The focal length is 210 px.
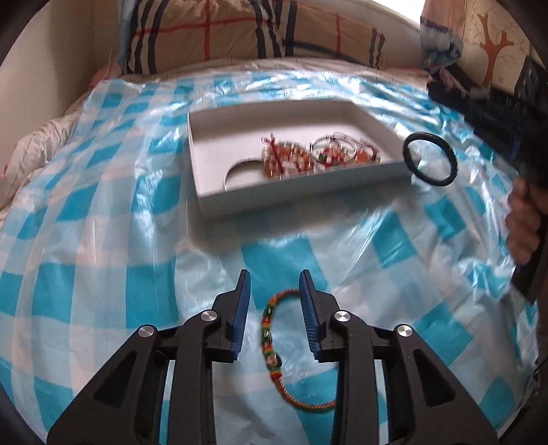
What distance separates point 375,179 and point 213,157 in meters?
0.197

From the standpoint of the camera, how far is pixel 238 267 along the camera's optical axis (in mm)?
158

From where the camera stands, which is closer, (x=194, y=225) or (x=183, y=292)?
(x=183, y=292)

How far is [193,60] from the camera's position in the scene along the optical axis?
22.60 inches

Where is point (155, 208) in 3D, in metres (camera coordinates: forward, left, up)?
(0.186, 0.116, 0.014)

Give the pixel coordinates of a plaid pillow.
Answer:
[253, 30]

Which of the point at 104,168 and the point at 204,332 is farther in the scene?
the point at 104,168

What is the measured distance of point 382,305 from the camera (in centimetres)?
14.1

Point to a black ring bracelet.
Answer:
[429,159]

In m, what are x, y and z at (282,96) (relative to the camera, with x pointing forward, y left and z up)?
(0.428, -0.024, 0.296)

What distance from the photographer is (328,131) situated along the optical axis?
11.93 inches

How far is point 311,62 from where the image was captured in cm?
62.2

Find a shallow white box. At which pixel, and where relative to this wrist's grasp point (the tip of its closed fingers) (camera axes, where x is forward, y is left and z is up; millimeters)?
(219,202), offset (37, 43, 52)

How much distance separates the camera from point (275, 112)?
300mm

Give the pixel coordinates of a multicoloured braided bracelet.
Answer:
(267,336)

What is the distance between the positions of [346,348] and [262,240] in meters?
0.123

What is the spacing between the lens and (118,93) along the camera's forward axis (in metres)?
0.395

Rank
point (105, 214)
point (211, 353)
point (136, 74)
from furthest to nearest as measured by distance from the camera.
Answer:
point (136, 74) > point (105, 214) > point (211, 353)

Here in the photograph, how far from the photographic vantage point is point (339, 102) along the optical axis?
12.58 inches

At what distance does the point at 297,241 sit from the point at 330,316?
3.90 inches

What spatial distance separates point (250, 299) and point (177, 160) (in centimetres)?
19.7
